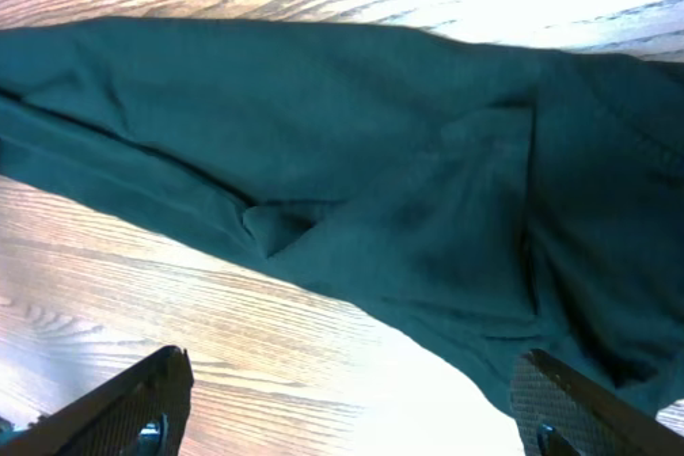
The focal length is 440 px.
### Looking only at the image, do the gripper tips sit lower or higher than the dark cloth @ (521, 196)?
lower

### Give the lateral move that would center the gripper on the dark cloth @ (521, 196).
right: 2.9 inches

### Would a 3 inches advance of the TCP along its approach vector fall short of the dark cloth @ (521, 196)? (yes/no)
yes

